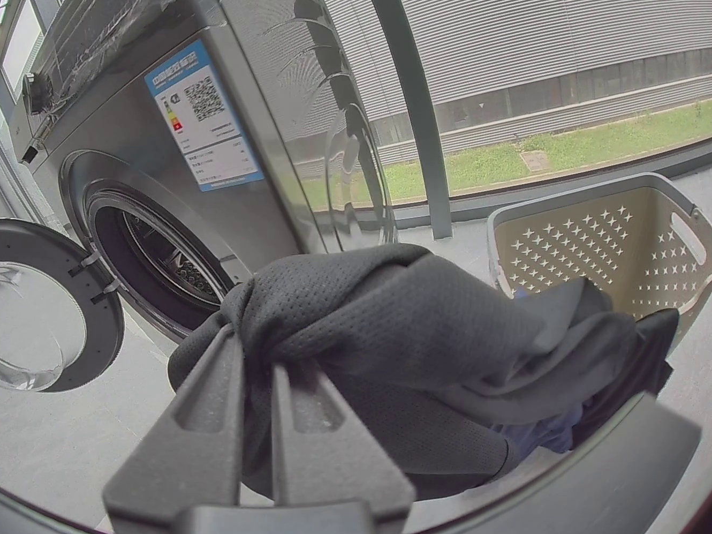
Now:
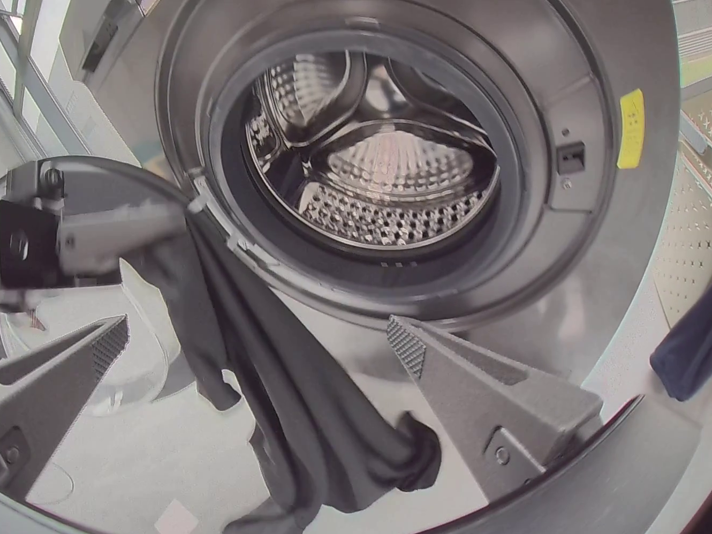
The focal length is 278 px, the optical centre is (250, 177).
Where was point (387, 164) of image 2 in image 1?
hidden
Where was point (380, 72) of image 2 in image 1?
hidden
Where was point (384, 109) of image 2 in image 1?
hidden
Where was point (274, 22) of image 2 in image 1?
[102, 186]
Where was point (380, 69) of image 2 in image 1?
hidden
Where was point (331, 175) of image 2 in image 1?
hidden
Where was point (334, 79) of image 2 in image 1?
hidden
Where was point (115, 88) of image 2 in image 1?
[41, 178]
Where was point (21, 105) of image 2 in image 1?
out of view
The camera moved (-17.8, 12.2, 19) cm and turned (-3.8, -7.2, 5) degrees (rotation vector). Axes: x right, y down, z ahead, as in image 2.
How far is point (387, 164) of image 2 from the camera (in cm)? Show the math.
Same point in image 1: hidden, so can't triangulate
Depth ≈ 52.3 cm
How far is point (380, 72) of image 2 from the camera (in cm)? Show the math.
Same point in image 1: hidden, so can't triangulate
Depth ≈ 42.0 cm
